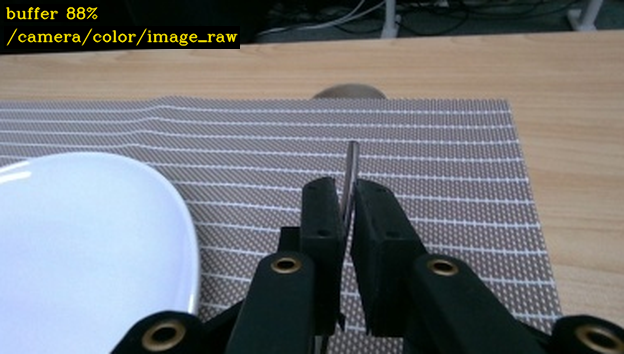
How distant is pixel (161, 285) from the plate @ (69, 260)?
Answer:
about 5.6 cm
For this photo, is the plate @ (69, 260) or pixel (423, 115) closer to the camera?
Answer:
the plate @ (69, 260)
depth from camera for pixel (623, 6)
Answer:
about 146.9 cm
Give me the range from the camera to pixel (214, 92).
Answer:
about 25.9 cm
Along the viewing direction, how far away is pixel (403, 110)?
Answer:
about 21.0 cm
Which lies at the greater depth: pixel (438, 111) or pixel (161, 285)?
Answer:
pixel (438, 111)
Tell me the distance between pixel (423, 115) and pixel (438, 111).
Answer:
about 0.9 cm
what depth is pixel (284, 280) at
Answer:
about 6.5 cm
